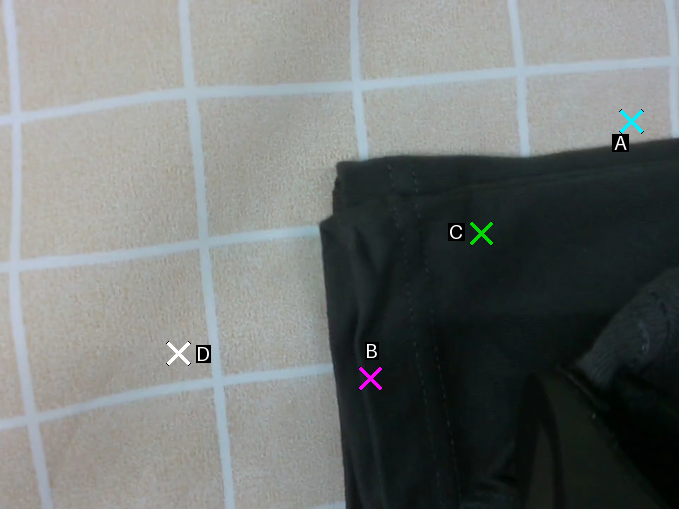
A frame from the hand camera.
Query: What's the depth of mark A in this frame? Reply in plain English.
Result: The estimated depth of mark A from the camera is 18 cm.
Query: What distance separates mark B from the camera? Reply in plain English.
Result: Seen from the camera, mark B lies at a depth of 17 cm.
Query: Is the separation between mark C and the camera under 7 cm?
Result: No.
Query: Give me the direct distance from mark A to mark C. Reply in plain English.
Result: The Euclidean distance from mark A to mark C measures 6 cm.
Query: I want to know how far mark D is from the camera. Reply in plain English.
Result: The estimated depth of mark D from the camera is 17 cm.
